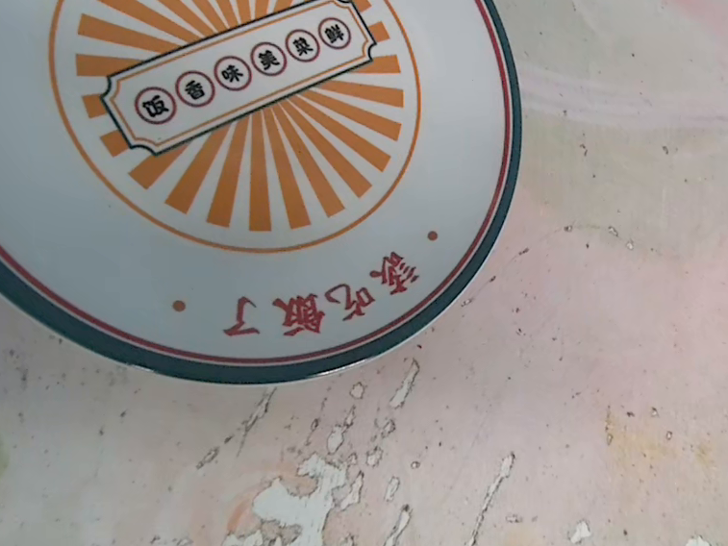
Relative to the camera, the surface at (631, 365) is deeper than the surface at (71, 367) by 36 mm.
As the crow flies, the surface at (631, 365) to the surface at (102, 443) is 182 mm.
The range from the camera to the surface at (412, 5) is 248 mm.
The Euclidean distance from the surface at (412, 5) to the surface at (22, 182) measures 139 mm.
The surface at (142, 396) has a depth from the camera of 207 mm.
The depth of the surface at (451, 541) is 214 mm.
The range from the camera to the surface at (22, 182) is 207 mm.
